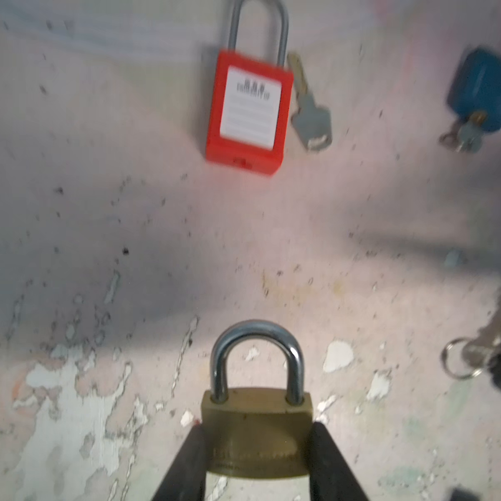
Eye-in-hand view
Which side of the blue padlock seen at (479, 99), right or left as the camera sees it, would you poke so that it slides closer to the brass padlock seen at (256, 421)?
right

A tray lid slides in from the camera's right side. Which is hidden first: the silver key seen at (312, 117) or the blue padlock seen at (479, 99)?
the blue padlock

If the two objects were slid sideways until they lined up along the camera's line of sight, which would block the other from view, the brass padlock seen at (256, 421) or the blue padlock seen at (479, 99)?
the brass padlock

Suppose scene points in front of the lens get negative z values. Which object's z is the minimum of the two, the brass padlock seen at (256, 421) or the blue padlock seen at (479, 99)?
the blue padlock

